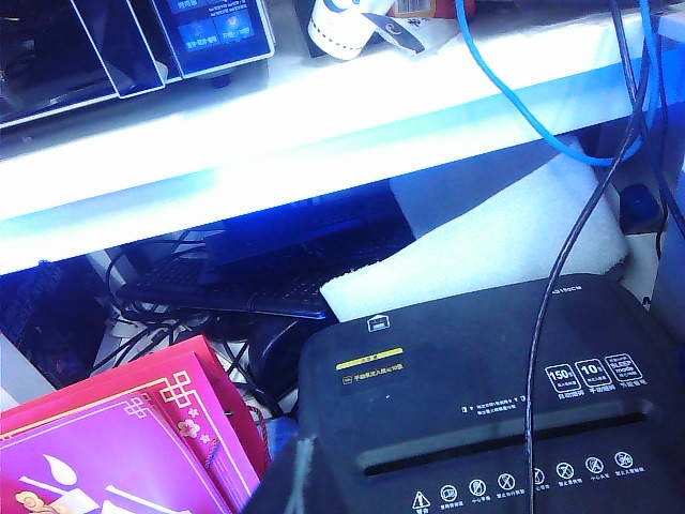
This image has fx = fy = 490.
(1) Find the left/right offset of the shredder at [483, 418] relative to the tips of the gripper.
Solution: right: 11.4 centimeters
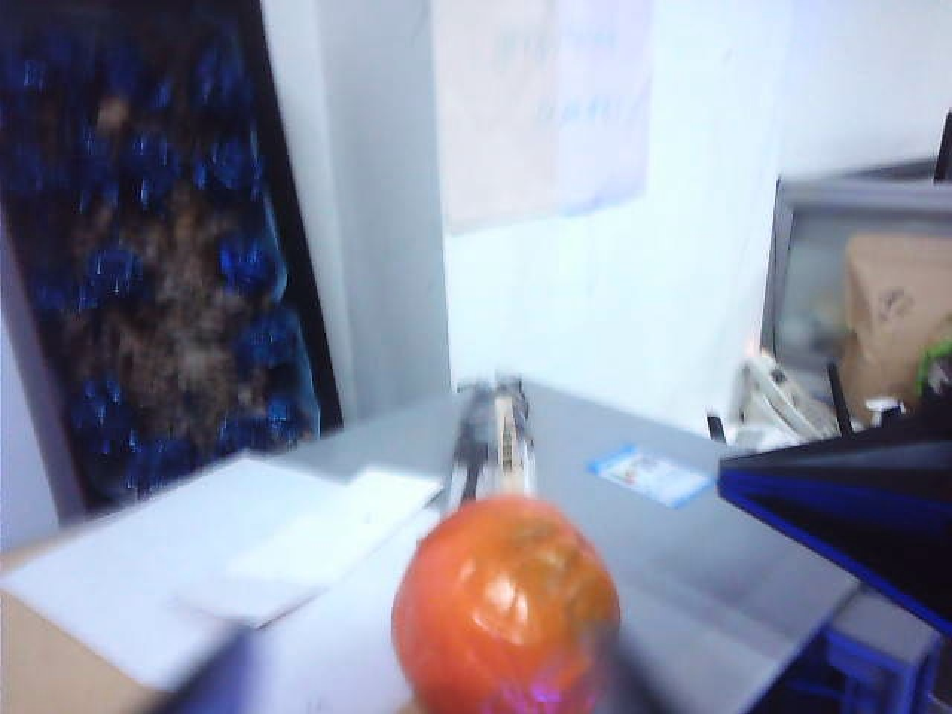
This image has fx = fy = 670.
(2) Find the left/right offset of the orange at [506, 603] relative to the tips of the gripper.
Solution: right: 1.4 centimeters
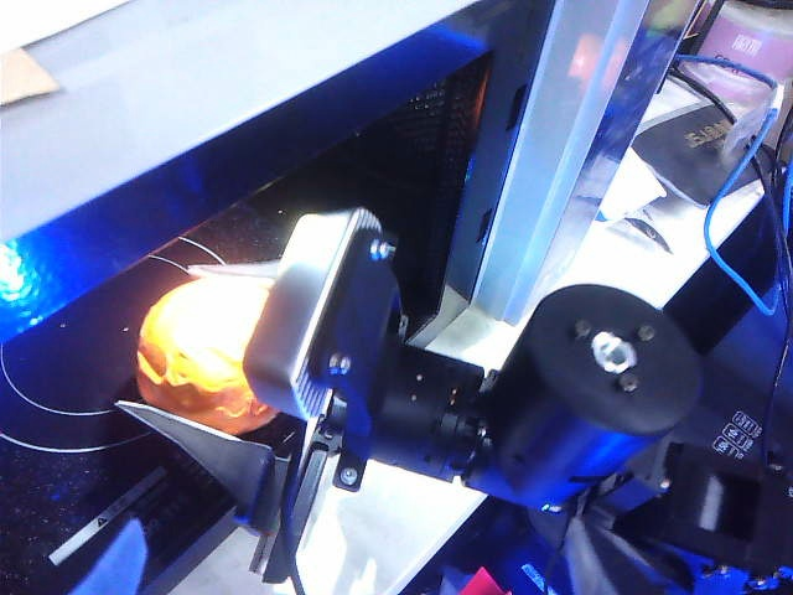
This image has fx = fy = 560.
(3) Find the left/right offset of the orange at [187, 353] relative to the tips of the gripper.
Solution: left: 8.6 centimeters
